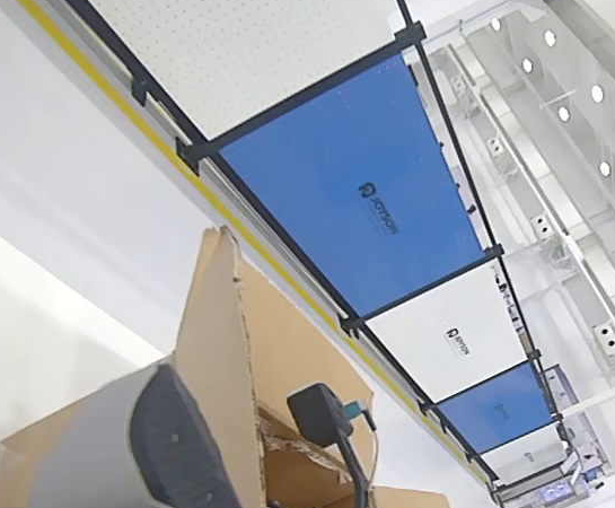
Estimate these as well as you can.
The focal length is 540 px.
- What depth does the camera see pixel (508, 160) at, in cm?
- 1000.7cm.
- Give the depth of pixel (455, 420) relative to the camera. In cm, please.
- 458.2cm.
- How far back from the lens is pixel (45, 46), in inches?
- 84.2in.
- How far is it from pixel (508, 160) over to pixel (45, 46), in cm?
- 912.9cm.
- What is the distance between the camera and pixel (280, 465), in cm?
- 49.4cm.
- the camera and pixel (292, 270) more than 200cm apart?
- Yes.
